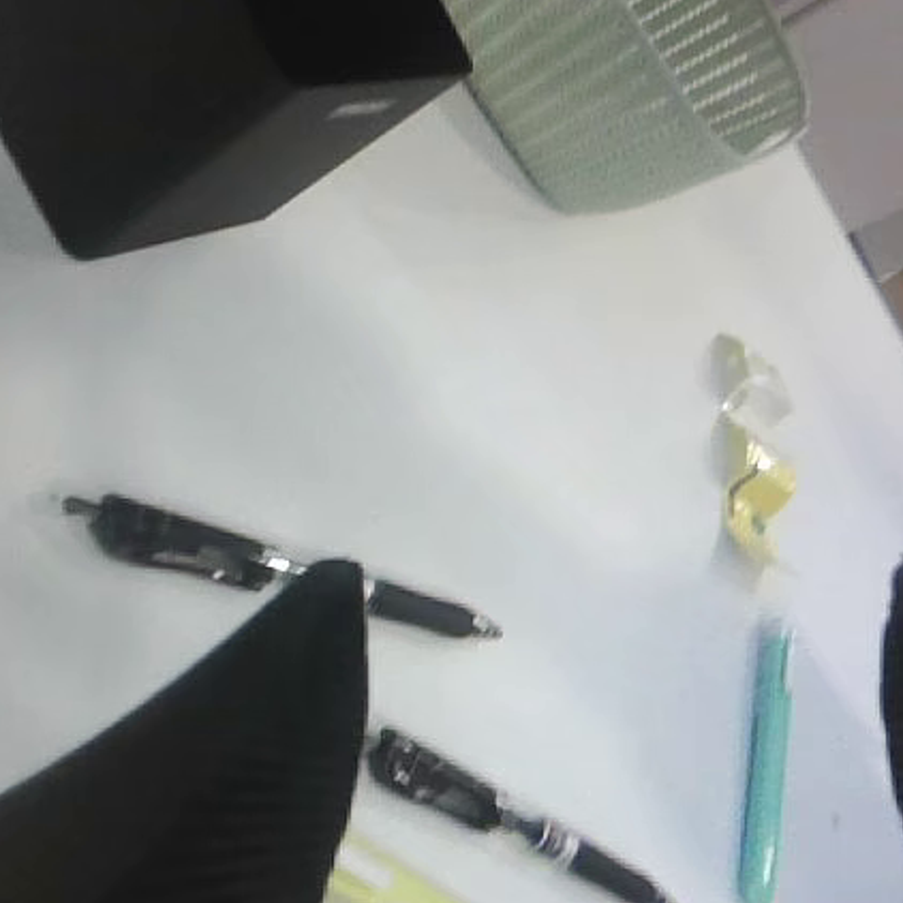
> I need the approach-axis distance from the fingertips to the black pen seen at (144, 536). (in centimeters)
Estimated 13.5 cm.
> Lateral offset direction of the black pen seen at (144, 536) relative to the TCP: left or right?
Left!
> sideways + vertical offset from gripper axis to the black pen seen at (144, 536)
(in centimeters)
The gripper should go 12.2 cm to the left and 6.7 cm down.
